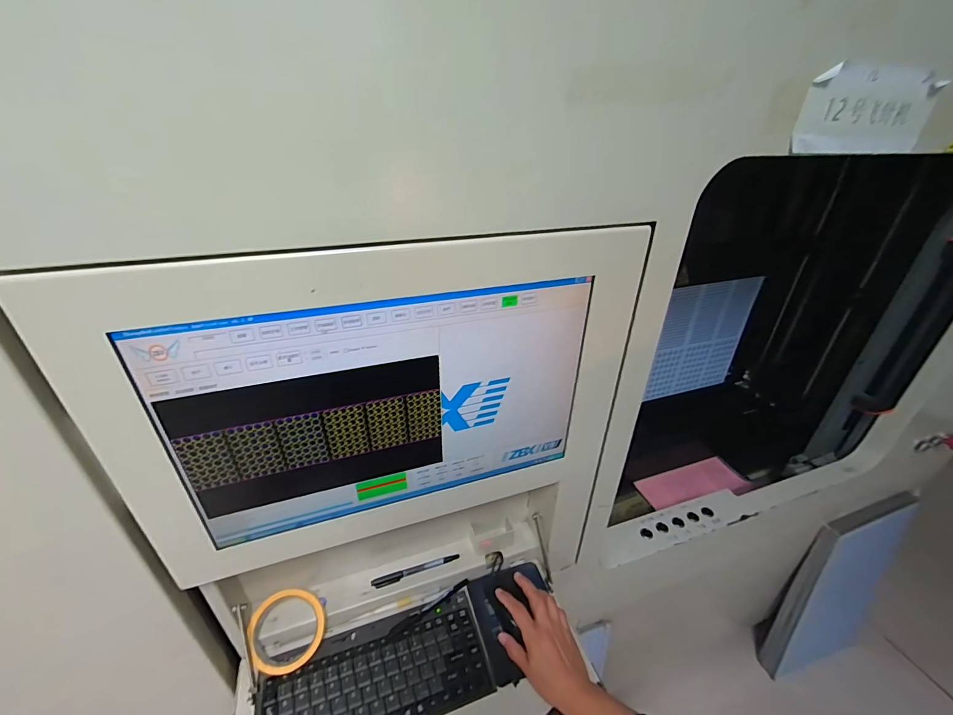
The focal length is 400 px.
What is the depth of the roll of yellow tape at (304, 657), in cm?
55.5
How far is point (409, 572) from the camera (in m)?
0.624
